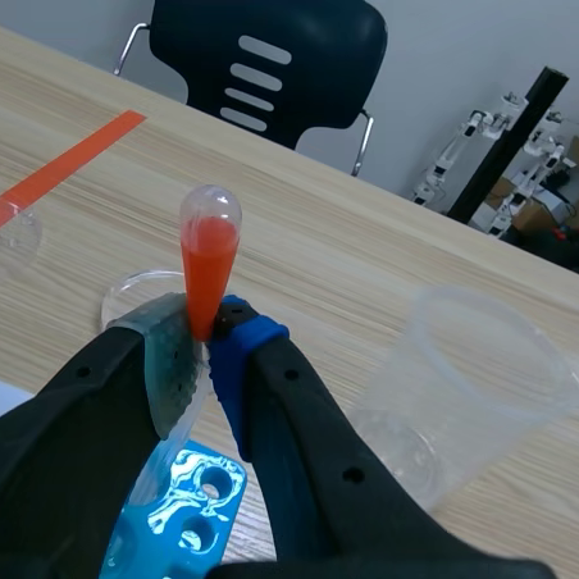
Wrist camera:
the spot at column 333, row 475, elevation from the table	15.7 centimetres.
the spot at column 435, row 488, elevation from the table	2.6 centimetres.
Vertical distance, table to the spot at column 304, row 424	15.3 centimetres.
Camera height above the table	21.0 centimetres.
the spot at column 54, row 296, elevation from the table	0.0 centimetres.
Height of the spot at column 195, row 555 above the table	7.0 centimetres.
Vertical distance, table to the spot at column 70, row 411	14.3 centimetres.
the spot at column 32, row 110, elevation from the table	0.0 centimetres.
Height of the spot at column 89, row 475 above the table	13.0 centimetres.
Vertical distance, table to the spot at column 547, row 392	8.0 centimetres.
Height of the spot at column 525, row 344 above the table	8.3 centimetres.
